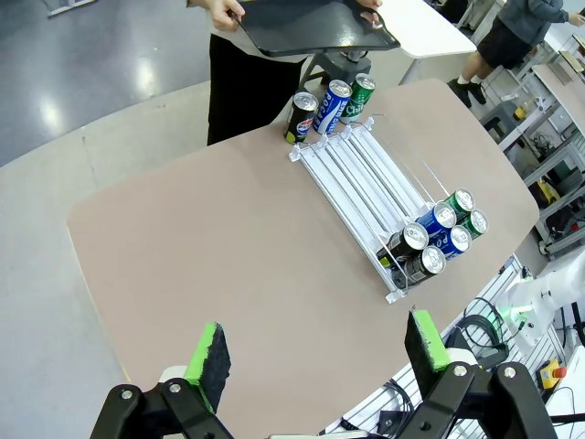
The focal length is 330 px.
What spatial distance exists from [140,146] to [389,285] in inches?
59.93

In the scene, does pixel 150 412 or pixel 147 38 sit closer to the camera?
pixel 150 412

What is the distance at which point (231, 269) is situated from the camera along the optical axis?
585 mm

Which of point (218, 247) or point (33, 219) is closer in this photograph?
point (218, 247)

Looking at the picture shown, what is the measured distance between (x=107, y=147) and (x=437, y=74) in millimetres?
2715

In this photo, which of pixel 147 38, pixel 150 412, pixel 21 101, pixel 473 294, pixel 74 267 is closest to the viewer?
pixel 150 412

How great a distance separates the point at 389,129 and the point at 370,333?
519 millimetres

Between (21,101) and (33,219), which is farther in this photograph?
(21,101)

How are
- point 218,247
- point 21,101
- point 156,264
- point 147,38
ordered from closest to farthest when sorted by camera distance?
point 156,264, point 218,247, point 21,101, point 147,38

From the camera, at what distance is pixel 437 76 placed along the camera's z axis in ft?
8.532

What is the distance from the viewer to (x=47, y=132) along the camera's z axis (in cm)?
153.4

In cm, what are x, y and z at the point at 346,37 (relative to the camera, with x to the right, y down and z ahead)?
(12.0, -40.0, 63.4)

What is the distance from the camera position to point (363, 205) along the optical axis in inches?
27.42

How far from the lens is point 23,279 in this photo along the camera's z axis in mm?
1203

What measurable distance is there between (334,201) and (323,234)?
7.7 centimetres

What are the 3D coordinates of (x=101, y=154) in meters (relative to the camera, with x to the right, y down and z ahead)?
(-1.031, -0.373, 1.565)

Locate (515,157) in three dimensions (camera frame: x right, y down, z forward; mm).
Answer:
(2021, -588, 2466)

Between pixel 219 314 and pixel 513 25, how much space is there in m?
2.526

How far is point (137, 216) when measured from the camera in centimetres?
58.2

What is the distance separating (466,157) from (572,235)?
179.9 cm

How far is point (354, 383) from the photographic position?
1.802ft

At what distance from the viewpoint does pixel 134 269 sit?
1.788 ft

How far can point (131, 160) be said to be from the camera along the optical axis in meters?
1.591
